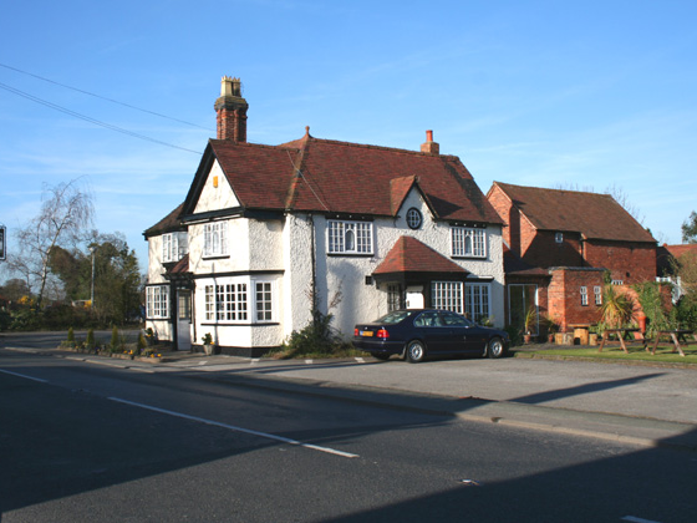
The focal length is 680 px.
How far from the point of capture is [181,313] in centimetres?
2921

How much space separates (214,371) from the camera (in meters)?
19.8

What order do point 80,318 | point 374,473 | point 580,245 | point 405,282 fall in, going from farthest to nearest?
point 80,318 > point 580,245 > point 405,282 > point 374,473

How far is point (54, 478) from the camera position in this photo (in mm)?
7218

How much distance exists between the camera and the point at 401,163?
30.1 m

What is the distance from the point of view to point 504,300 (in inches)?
1202

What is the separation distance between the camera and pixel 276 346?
24391 millimetres

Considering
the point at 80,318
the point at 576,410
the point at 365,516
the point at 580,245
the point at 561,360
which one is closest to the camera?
the point at 365,516

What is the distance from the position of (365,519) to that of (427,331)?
1621cm

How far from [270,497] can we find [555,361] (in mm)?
16352

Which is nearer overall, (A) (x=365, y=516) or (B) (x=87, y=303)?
(A) (x=365, y=516)

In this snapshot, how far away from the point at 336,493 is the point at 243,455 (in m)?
2.08

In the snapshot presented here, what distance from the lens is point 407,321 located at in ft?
70.8

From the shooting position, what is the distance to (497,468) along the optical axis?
296 inches

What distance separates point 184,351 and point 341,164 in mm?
9971

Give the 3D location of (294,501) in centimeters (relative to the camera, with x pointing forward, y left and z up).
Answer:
(626, 50, -222)

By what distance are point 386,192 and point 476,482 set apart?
21.6 metres

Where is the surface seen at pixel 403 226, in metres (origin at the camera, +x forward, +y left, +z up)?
(27.52, -2.24, 1.44)

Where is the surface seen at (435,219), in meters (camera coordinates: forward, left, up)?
(28.22, -3.59, 1.73)

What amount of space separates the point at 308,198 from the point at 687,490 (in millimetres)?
19558

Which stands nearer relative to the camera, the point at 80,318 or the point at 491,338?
the point at 491,338

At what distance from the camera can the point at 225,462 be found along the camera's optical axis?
783 cm

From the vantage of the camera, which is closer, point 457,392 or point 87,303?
point 457,392
